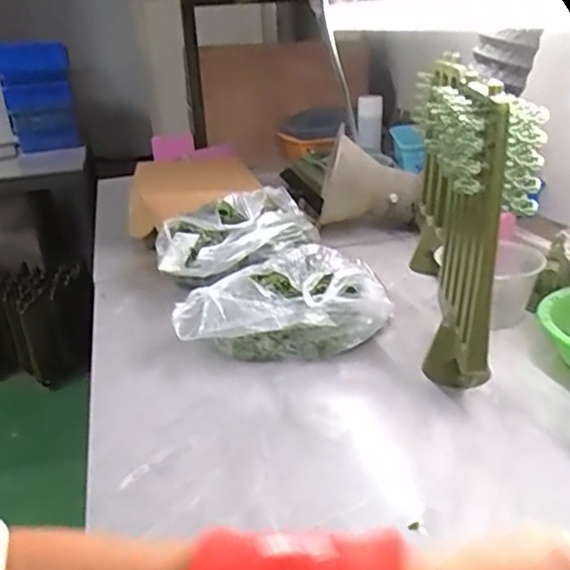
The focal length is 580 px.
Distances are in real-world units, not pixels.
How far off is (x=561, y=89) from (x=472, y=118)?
682 mm

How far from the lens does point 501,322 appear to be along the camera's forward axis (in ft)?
2.658

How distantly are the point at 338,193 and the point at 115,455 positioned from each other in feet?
2.167

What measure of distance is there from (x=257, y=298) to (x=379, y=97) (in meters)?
1.023

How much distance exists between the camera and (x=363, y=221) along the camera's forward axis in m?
1.131

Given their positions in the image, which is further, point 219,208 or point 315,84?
point 315,84

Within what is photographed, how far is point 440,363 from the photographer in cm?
69.4

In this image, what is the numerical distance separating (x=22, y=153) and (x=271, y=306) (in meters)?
1.832

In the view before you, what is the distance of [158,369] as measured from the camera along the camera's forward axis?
767mm

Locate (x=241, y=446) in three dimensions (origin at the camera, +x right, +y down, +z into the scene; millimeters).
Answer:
(-45, 167, 593)

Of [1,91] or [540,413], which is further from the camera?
[1,91]

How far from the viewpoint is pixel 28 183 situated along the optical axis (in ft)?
6.253

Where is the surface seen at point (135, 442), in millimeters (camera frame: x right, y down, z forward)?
(-165, 174, 629)

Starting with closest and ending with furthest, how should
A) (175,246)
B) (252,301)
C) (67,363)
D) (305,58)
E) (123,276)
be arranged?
(252,301) < (175,246) < (123,276) < (305,58) < (67,363)

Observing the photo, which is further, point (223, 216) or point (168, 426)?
point (223, 216)

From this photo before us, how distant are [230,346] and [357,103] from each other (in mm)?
1034

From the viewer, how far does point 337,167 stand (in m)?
1.062

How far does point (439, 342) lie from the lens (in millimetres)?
701

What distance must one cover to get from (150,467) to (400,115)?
4.357 feet

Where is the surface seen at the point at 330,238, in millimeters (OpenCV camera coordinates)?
(90, -92, 1148)

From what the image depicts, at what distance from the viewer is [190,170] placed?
1.442 metres

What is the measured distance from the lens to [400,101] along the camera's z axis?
5.412ft

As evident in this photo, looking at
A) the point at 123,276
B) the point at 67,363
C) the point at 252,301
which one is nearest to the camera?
the point at 252,301
